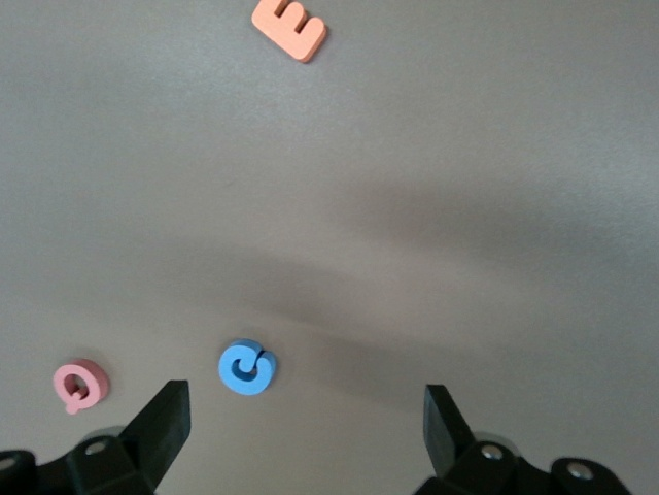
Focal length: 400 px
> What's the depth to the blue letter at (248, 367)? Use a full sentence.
In this image, the depth of the blue letter at (248, 367) is roughly 0.230 m.
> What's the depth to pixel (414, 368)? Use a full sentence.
In this image, the depth of pixel (414, 368) is roughly 0.223 m.
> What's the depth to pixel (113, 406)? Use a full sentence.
In this image, the depth of pixel (113, 406) is roughly 0.262 m.
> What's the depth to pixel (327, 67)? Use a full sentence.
In this image, the depth of pixel (327, 67) is roughly 0.191 m.
